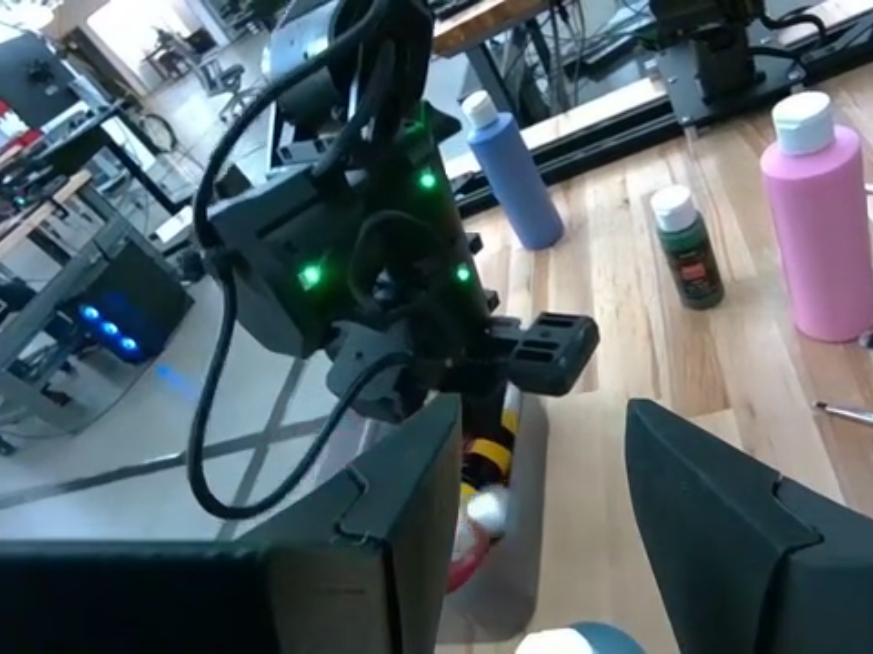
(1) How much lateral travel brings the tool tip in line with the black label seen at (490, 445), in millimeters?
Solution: 13 millimetres left, roughly.
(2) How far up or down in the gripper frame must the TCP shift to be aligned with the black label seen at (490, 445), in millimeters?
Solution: You need 139 millimetres down.
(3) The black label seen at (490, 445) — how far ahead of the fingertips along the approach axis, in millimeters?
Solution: Around 228 millimetres to go.
